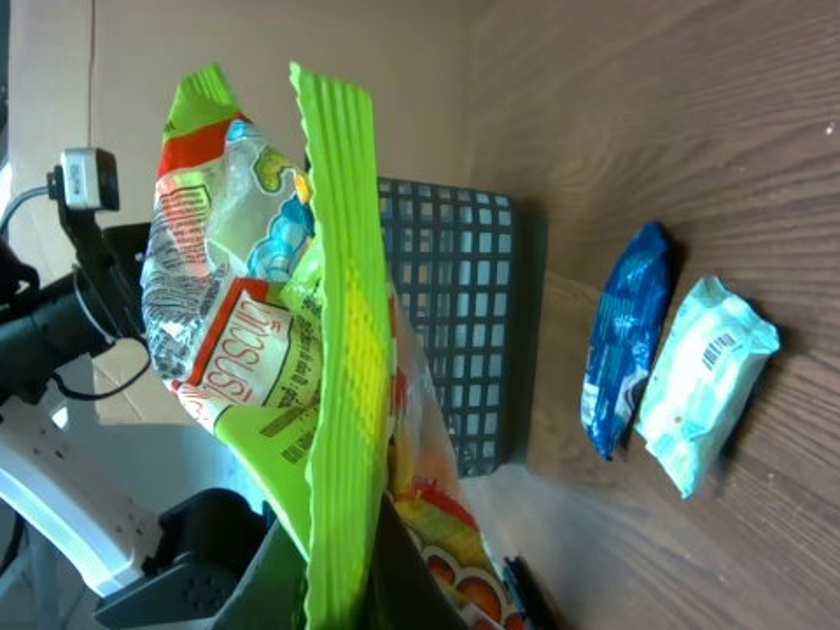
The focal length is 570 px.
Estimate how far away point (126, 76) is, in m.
0.924
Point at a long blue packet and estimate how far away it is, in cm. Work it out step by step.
Position in the image: (634, 298)
Opposite edges: (595, 447), (655, 224)
Span in pixels = √((655 − 595)² + (447 − 224)²) = 231 px
Physical span ≈ 18.8 cm
Distance from the camera = focal length × physical span ÷ span in pixels = 570 × 18.8 ÷ 231 = 46.4 cm
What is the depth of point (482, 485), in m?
0.862
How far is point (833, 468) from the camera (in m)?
0.288
